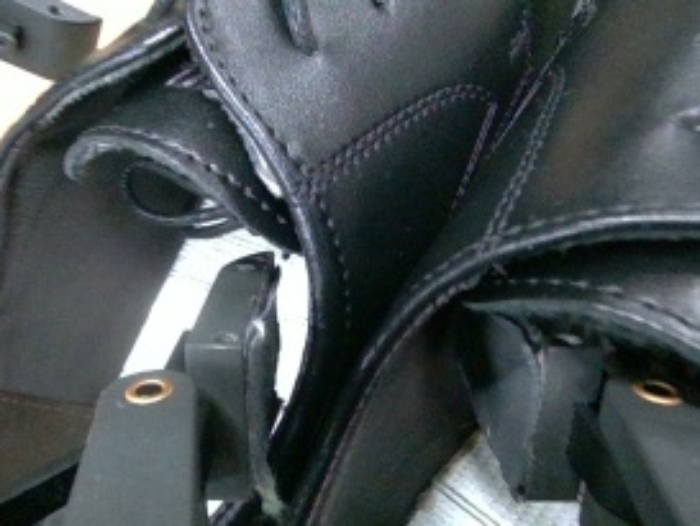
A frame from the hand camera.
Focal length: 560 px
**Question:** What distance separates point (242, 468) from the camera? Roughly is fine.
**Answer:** 0.08 metres.

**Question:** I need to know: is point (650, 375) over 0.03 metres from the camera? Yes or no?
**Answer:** Yes.

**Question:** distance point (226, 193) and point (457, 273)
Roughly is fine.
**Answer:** 0.04 metres.

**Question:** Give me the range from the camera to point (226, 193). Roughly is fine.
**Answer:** 0.08 metres.

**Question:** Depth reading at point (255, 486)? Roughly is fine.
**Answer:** 0.08 metres.

